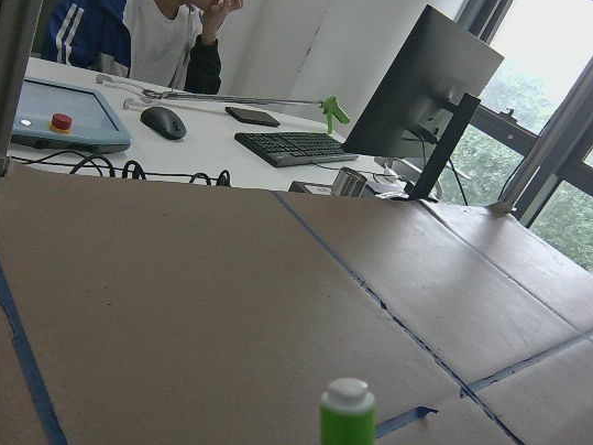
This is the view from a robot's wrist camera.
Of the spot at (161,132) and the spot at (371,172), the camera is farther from the spot at (371,172).
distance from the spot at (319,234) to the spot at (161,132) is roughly 503 mm
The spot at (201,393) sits 392 mm from the camera.
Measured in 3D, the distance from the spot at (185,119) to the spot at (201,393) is 921 mm.
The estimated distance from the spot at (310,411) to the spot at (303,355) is 66 mm.
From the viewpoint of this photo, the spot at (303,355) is 483 mm away.
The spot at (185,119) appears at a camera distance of 1213 mm.
